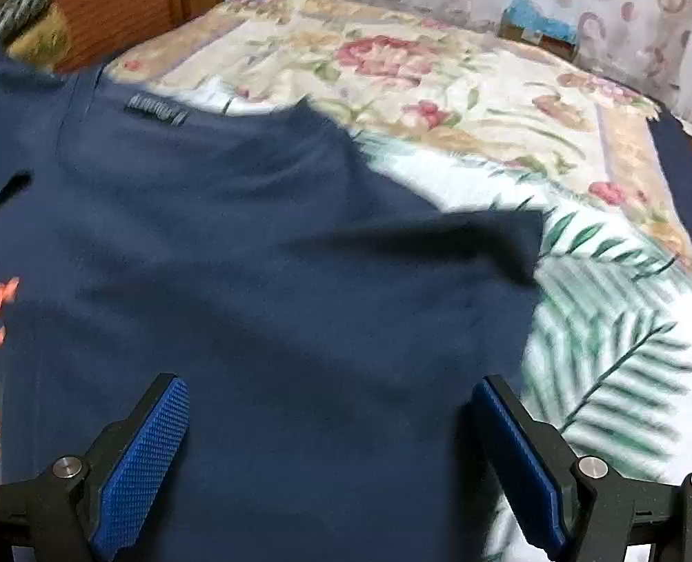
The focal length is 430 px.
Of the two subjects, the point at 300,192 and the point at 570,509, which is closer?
the point at 570,509

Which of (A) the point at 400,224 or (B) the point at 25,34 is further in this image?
(B) the point at 25,34

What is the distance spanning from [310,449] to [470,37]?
128.0 centimetres

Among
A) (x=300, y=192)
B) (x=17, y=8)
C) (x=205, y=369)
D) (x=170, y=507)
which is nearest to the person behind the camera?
(x=170, y=507)

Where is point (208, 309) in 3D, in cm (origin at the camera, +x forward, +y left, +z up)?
(15.1, 5.0, -1.1)

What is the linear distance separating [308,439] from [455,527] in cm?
5.3

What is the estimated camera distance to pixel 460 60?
0.959 meters

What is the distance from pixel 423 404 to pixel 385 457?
0.068 ft

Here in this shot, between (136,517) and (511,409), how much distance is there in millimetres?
88

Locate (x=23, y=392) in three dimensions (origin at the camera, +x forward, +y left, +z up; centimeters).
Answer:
(12.4, 12.1, -4.4)

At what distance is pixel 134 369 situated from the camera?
0.444ft

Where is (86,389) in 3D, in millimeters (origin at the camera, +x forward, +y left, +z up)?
(128, 91, -39)

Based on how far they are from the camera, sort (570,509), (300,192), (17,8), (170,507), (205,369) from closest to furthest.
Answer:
(570,509), (170,507), (205,369), (300,192), (17,8)

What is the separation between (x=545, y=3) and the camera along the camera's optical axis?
1.387 m

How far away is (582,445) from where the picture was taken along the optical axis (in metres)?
0.125

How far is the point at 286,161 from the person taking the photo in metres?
0.199

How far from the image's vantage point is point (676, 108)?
139.9cm

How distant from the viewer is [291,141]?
0.671 feet

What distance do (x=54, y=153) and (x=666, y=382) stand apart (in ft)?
1.134

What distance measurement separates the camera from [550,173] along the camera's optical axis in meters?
0.670

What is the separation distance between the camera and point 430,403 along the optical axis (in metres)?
0.130

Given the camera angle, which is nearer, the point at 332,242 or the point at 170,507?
the point at 170,507

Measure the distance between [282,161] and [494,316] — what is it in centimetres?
12.1
